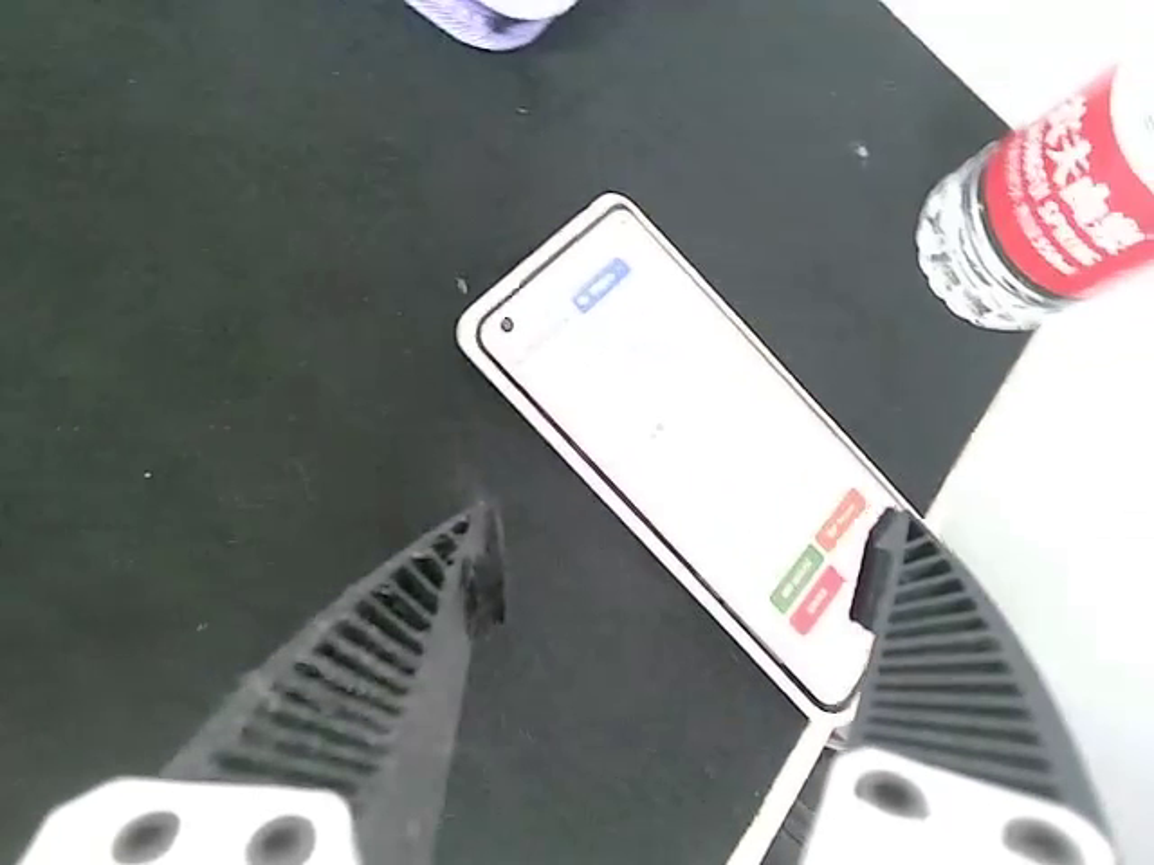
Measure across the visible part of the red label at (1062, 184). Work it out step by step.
Real size ≈ 5.3 cm
Edges: (1041, 119), (1096, 286)
Apparent size = √((1096 − 1041)² + (286 − 119)²) = 176 px
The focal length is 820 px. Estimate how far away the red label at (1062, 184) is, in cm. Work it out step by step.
Distance from the camera = focal length × real size / apparent size = 820 × 5.3 / 176 = 24.7 cm
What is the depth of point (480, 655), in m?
0.218
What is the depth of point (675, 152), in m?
0.270
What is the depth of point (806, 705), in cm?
23.9
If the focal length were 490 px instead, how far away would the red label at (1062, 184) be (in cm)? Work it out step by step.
Distance from the camera = focal length × real size / apparent size = 490 × 5.3 / 176 = 14.8 cm
